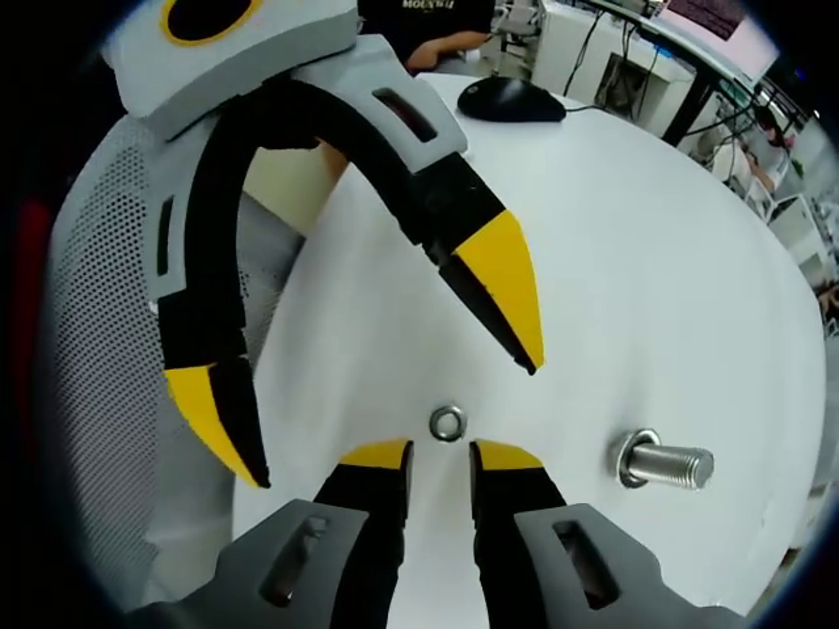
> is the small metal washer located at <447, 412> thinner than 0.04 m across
Yep
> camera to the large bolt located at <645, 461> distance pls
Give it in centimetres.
The camera is 9.4 cm from the large bolt located at <645, 461>.
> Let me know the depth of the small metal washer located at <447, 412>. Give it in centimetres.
About 13.7 cm from the camera.
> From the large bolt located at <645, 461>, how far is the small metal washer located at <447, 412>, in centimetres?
The distance is about 11.0 cm.
